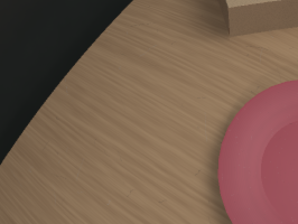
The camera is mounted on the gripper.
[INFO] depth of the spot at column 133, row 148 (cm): 38.0
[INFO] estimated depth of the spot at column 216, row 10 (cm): 44.5
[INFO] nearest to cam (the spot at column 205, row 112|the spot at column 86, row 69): spot at column 205, row 112
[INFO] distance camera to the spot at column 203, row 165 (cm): 34.6
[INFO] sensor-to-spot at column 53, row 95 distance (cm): 45.7
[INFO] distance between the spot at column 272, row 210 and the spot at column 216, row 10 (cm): 31.0
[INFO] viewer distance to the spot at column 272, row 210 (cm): 29.6
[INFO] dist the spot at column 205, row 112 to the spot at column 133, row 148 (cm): 10.2
